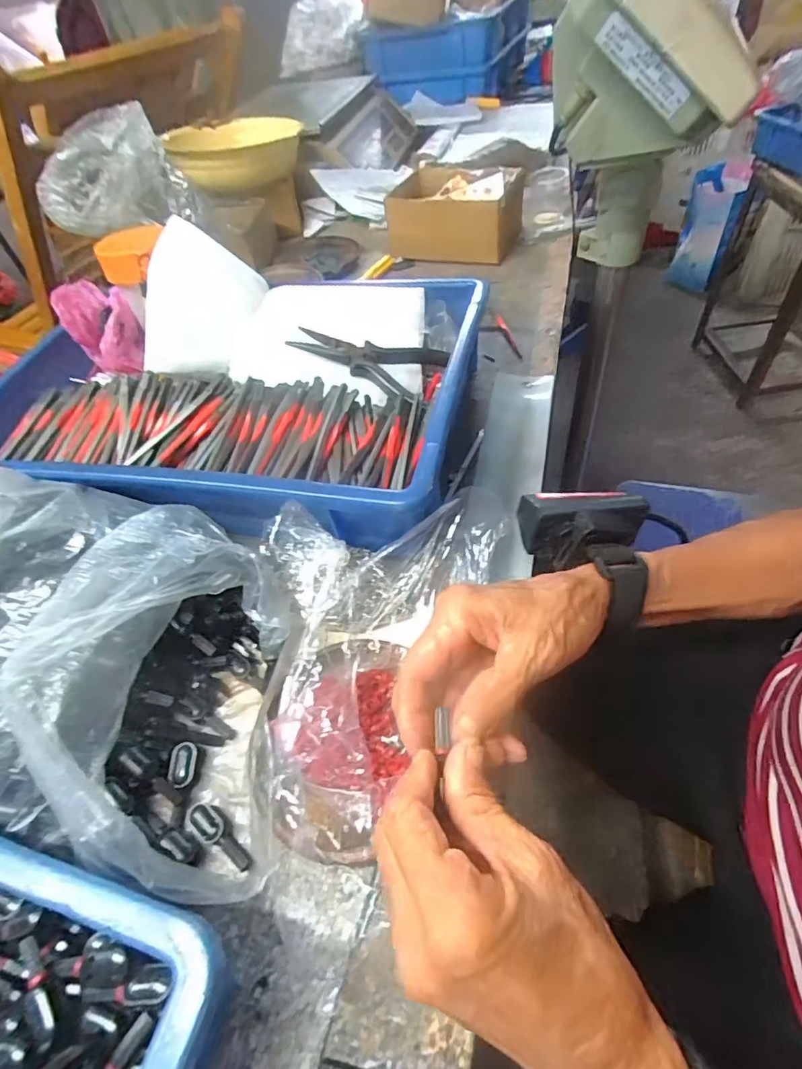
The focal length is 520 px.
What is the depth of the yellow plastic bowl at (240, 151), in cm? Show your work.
Endpoints: (163, 148), (302, 131)
Real size ~ 19.8 cm
Size in the image = sqrt((302 - 163)**2 + (148 - 131)**2) = 140 px
Distance from the camera = focal length * real size / size in the image = 520 * 19.8 / 140 = 73.5 cm
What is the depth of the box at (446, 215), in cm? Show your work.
Endpoints: (385, 214), (522, 214)
Real size ~ 17.4 cm
Size in the image = 522 - 385 = 137 px
Distance from the camera = focal length * real size / size in the image = 520 * 17.4 / 137 = 66.0 cm
